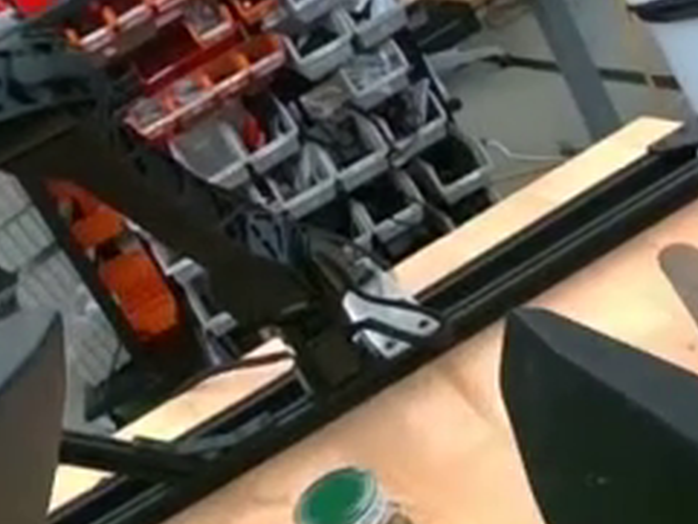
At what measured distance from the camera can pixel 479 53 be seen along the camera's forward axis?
4.231 metres

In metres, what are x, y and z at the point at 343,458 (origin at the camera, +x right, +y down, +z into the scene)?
(-0.008, 0.139, 0.688)

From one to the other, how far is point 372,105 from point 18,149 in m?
1.922

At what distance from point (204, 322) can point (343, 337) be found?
1791 millimetres

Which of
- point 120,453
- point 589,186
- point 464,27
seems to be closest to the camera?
point 120,453

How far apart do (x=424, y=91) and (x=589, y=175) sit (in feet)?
5.021

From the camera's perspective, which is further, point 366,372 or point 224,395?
point 224,395

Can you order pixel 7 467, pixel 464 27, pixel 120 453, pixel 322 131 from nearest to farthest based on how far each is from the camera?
pixel 7 467 < pixel 120 453 < pixel 322 131 < pixel 464 27

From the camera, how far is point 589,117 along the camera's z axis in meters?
2.729

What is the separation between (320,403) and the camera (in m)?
0.736

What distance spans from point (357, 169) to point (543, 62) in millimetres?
1780

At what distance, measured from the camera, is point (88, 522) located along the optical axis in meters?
0.741

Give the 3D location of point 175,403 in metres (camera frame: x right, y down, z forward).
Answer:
(-0.162, 0.131, 0.863)

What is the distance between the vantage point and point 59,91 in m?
0.478

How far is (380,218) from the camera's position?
2.422 meters

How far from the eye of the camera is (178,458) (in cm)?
71.4

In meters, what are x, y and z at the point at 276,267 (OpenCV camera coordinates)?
(-0.054, 0.004, 0.670)

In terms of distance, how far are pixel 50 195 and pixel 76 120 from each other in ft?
7.357

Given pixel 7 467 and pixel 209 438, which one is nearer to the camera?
pixel 7 467

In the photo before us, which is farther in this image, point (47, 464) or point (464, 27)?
point (464, 27)

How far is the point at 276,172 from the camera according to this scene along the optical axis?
7.607 ft

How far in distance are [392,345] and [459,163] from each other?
175.4 centimetres

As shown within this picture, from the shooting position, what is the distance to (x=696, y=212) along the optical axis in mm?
757
